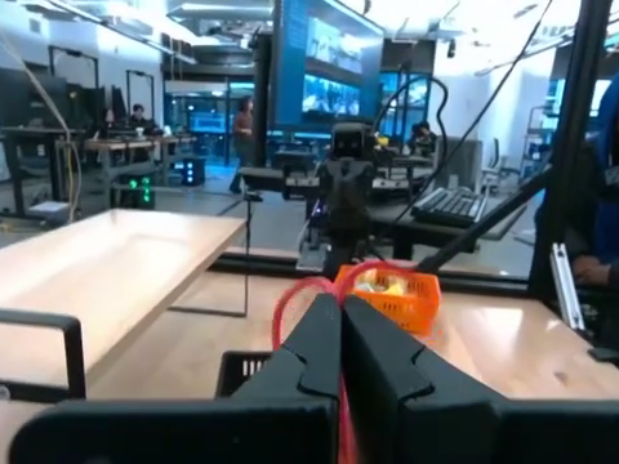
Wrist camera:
Estimate depth: point <128, 195>. Use a full sentence.
Answer: The scene depth at point <128, 195> is 4.34 m.
whether point <343, 142> is farther from the viewer than point <209, 119>
Yes or no?
Answer: no
Depth ordering question: point <512, 43> in front of point <255, 319> relative to the camera? Yes or no?
Answer: no
Camera distance of point <360, 85>? Use a full sentence.
Answer: Looking through the camera, point <360, 85> is about 1.53 m away.
I want to know how far point <441, 56> is from the camera. Use a full sentence.
Answer: Point <441, 56> has a depth from the camera of 4.11 m.
How much distance lies between point <255, 319> and point <360, 85>, point to point? Use a full sentence.
Answer: The segment joining point <255, 319> and point <360, 85> has a length of 1.15 m.
distance point <441, 56> and point <209, 119>
Use a full sentence.
Answer: Point <441, 56> and point <209, 119> are 2.46 m apart.
